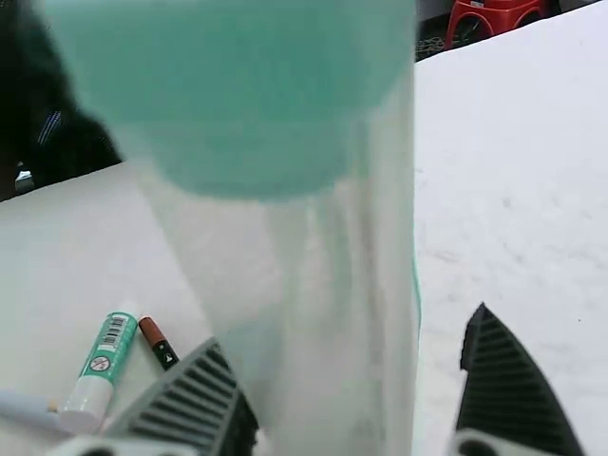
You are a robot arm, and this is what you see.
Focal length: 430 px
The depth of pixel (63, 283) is 35.1 centimeters.
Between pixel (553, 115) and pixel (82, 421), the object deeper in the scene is pixel (553, 115).
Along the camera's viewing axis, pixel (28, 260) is 38.3 centimeters out.
